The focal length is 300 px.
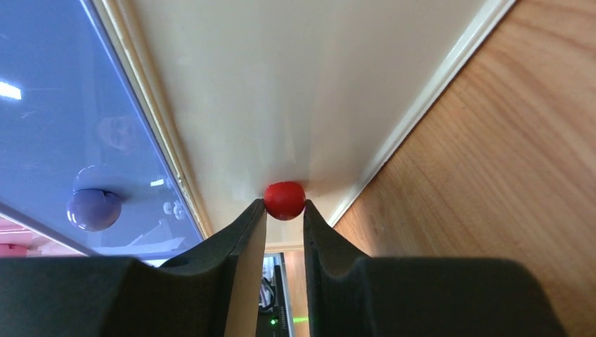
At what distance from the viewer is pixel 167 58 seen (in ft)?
0.242

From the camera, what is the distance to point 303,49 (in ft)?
0.246

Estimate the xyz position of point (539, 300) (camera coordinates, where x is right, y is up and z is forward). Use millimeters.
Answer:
(25, -14, 31)

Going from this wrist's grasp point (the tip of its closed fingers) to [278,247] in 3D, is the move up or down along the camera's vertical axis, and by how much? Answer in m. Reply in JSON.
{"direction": "down", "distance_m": 0.038}

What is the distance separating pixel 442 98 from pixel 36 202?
17.6cm

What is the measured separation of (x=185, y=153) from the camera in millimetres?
107

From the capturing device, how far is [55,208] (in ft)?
0.480

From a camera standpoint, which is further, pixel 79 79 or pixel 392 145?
pixel 392 145

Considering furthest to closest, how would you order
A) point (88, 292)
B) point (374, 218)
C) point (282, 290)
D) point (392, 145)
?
point (282, 290) > point (374, 218) > point (392, 145) > point (88, 292)

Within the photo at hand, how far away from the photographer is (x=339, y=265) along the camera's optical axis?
0.233 ft

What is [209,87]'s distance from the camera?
0.271 feet

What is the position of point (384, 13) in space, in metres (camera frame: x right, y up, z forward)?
(0.020, 0.035, 0.069)

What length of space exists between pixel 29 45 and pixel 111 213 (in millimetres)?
80

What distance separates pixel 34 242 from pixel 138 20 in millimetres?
194

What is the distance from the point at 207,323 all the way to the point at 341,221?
0.430ft

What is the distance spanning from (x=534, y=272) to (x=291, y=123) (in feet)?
0.235

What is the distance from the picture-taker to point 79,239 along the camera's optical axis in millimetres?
183

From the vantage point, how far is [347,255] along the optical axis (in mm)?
78

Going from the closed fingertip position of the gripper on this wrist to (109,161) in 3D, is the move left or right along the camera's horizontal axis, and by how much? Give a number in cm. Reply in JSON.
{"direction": "left", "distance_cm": 6.6}

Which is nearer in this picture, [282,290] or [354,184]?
[354,184]

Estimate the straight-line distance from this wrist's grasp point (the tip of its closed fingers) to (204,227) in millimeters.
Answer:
47

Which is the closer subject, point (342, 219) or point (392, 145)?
point (392, 145)

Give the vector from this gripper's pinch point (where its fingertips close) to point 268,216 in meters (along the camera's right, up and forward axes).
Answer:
(-0.008, -0.006, 0.008)

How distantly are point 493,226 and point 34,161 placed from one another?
15.1cm

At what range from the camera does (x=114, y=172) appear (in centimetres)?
12.4

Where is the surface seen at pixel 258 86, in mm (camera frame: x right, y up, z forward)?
(-10, 22, 84)

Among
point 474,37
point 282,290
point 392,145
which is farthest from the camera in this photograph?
point 282,290
